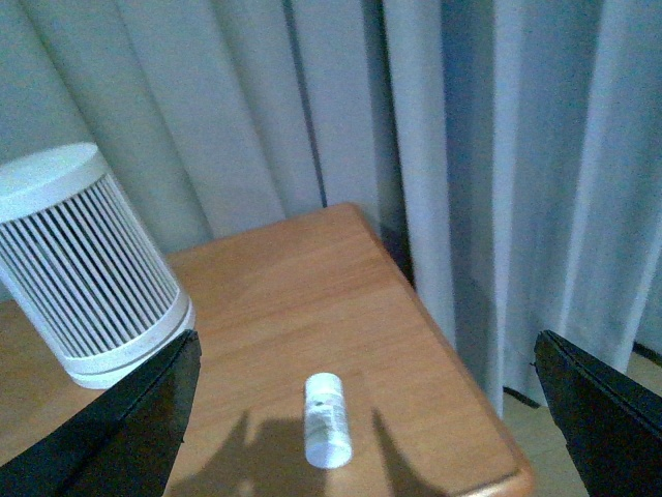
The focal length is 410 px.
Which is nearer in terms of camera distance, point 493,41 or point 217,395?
point 217,395

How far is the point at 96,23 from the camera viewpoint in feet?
1.283

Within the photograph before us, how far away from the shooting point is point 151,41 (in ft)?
1.275

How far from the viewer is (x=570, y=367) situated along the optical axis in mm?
87

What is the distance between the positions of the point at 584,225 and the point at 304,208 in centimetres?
38.2

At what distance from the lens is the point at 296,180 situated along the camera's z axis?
51.2 cm

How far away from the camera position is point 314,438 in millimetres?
251

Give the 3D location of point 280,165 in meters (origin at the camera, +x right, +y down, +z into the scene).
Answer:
(-0.061, -0.106, 0.497)

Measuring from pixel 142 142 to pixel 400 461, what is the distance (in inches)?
16.21

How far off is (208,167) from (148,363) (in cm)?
41.6

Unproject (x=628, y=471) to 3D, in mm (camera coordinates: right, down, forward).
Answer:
(54, 40, 74)

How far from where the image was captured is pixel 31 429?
33.4 centimetres

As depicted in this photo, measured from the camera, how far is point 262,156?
47.7cm

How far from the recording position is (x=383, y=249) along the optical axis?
45.5 cm

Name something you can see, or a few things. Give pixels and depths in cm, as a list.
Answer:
- small white medicine bottle (328,419): 25.9 cm
- nightstand (311,300): 40.2 cm

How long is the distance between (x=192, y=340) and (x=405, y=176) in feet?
1.341

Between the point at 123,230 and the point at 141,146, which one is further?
the point at 141,146

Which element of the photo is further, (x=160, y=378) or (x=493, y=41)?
(x=493, y=41)
